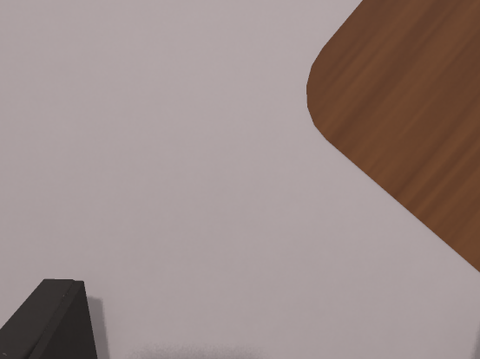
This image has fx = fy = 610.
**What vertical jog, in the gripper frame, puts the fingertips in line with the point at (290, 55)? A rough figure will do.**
Up by 0.05m

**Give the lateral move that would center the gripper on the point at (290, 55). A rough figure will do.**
Left by 0.01m

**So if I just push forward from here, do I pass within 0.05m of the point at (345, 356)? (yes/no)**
Yes

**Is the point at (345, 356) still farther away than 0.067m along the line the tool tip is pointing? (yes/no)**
No

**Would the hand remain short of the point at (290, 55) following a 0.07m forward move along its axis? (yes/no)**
No

